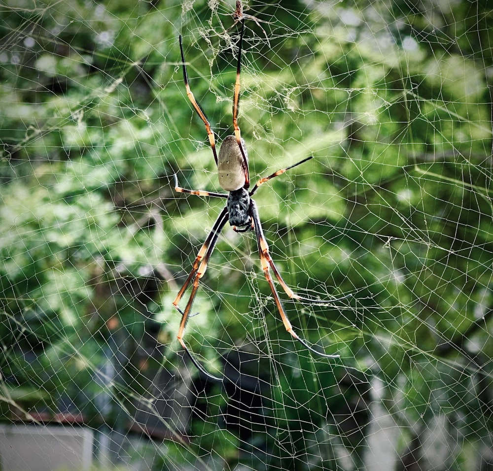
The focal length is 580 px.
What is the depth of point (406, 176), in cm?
26.2
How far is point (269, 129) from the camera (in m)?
0.26
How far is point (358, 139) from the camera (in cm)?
26.7
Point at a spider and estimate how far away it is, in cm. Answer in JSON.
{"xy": [234, 214], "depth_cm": 19.5}
